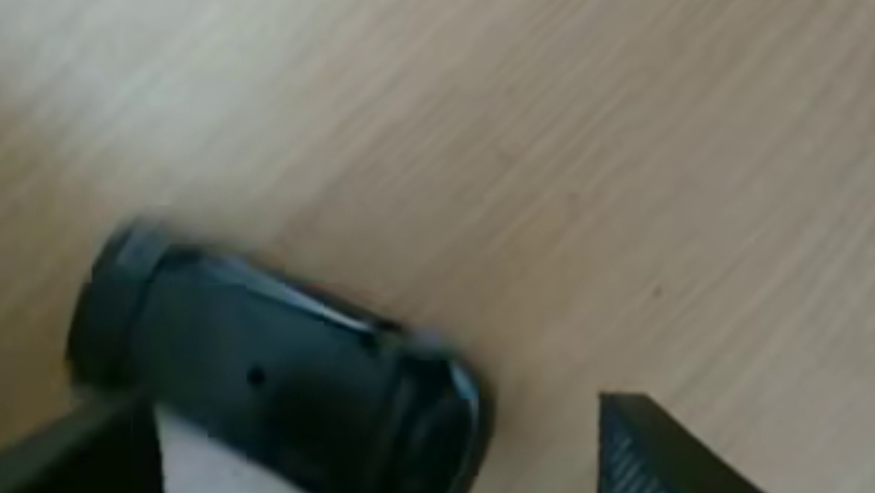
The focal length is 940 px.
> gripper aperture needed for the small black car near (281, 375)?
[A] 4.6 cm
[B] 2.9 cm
B
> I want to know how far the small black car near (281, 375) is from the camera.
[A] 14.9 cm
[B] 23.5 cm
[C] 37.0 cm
A
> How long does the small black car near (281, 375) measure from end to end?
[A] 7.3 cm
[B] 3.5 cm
A
